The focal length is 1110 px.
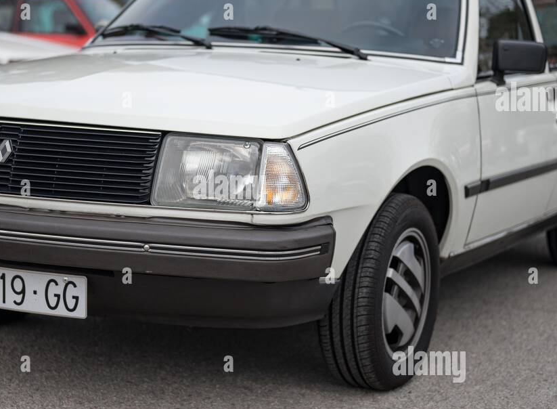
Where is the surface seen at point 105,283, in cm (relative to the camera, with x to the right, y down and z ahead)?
(-54, 25, 343)

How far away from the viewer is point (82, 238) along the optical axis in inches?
132

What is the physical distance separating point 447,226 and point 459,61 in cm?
67

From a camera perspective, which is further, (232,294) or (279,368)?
(279,368)

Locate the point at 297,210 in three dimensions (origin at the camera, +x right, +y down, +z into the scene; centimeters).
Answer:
(6, 2, 332)

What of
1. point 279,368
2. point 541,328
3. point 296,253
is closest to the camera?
point 296,253

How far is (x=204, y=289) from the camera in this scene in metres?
3.37

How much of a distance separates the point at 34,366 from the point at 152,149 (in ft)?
3.99

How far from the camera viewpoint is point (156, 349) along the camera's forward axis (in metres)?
4.38

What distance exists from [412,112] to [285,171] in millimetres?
803

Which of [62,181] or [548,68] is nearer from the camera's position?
[62,181]

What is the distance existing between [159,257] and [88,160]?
0.40 m

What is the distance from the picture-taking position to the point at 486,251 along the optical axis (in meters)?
4.84

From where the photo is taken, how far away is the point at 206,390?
392 centimetres

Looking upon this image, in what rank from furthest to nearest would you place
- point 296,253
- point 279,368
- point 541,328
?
point 541,328 > point 279,368 > point 296,253

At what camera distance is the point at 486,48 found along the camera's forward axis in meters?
4.76

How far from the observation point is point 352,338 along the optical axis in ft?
12.3

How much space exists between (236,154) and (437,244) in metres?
1.13

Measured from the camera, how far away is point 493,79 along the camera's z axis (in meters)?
4.64

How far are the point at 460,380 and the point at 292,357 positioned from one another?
66 centimetres

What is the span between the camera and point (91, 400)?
377 centimetres

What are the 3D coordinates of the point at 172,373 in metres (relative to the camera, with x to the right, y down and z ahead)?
(-0.39, 0.63, 4.09)
